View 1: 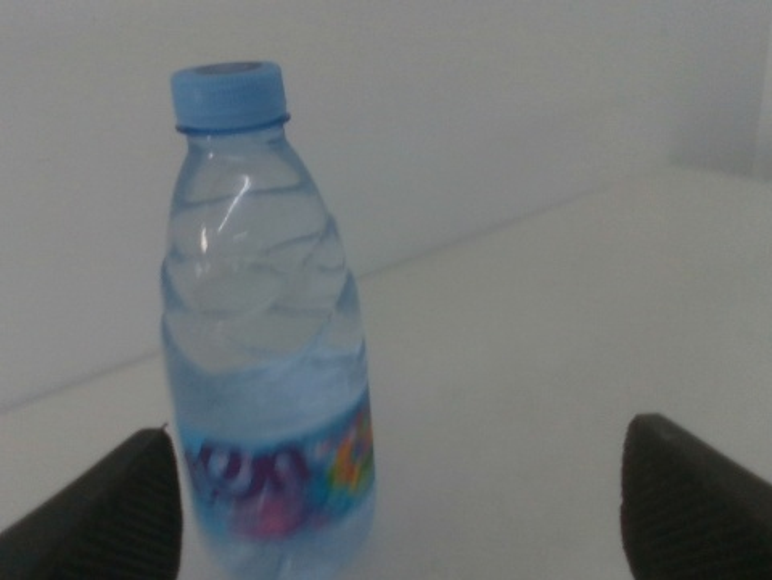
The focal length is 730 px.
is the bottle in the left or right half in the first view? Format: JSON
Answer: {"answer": "left"}
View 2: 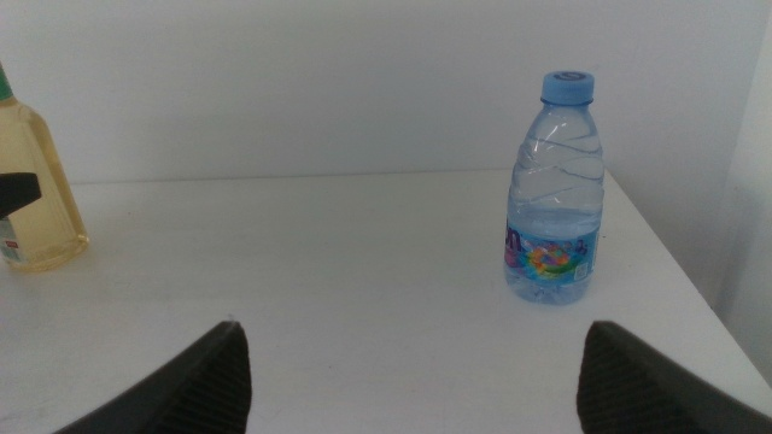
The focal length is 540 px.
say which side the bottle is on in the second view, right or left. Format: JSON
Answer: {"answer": "right"}
